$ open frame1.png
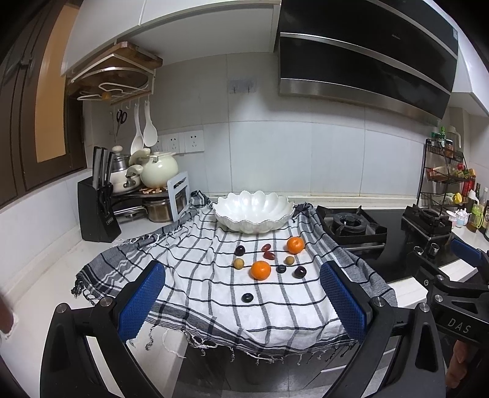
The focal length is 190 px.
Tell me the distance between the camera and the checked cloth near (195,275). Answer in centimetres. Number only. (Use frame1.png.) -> 41.7
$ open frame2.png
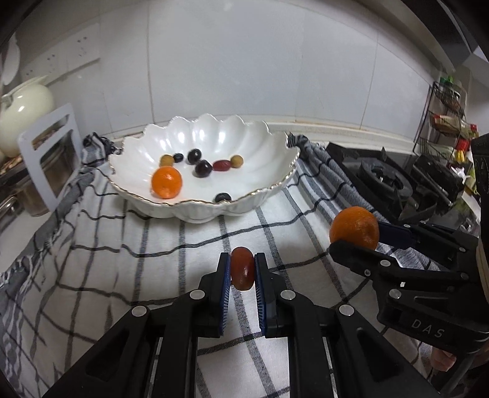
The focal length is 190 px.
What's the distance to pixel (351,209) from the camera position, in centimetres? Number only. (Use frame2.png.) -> 13.8
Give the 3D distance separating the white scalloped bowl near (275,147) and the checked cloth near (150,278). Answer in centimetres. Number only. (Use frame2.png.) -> 27.6
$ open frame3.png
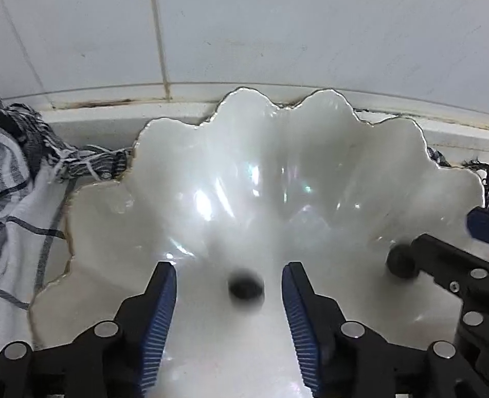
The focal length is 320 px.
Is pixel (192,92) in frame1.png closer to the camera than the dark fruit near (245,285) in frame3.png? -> nope
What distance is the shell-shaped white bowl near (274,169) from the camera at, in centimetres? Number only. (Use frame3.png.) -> 21.8
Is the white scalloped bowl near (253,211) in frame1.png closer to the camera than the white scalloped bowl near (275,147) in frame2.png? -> nope
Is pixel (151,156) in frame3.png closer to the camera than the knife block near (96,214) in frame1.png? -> yep
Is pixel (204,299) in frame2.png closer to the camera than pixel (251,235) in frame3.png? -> yep
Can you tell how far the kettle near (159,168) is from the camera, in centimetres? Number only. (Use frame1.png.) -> 63.1
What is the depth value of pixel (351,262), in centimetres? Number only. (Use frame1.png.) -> 39.2
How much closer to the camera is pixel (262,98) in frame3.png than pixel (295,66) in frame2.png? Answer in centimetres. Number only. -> 15.6
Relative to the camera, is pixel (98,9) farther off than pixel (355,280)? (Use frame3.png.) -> nope
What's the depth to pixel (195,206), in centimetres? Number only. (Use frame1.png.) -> 75.5
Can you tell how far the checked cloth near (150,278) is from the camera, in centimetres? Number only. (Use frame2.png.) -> 17.5
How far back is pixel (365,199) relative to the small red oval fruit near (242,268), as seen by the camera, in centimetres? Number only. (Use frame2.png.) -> 12.6
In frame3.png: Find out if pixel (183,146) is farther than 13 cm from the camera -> yep
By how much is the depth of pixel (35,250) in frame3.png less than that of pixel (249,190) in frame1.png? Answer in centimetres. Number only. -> 59.8
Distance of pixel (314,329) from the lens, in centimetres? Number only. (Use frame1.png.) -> 26.7
